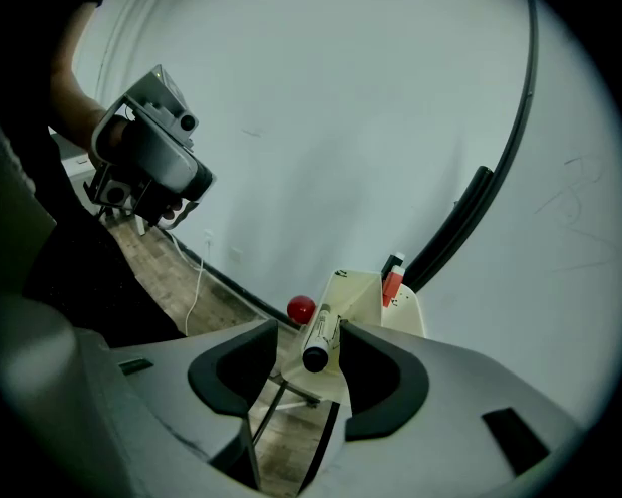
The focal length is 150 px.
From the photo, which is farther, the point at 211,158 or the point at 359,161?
the point at 211,158

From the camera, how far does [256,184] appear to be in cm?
59.8

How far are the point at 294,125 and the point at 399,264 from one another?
22.81 inches

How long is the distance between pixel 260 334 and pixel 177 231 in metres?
1.260

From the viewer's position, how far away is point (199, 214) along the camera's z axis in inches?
29.95

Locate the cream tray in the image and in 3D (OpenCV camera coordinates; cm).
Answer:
(364, 295), at (6.5, 5.7, 17.5)

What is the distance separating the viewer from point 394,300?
6.98 inches

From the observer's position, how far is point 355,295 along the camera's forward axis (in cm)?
18.6

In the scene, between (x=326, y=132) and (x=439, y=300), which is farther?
(x=326, y=132)

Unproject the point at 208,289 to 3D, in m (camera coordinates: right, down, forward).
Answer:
(-0.679, 0.272, 0.872)

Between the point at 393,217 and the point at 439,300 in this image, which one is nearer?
the point at 439,300

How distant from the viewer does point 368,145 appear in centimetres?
42.7

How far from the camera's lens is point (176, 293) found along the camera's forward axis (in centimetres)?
75.7

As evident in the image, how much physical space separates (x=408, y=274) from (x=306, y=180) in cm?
48.8

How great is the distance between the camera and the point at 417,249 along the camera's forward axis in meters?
0.532

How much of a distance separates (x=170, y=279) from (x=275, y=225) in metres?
0.856

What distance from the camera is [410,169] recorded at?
1.374 feet

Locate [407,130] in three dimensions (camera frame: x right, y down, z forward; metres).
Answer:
(0.315, -0.382, 0.364)
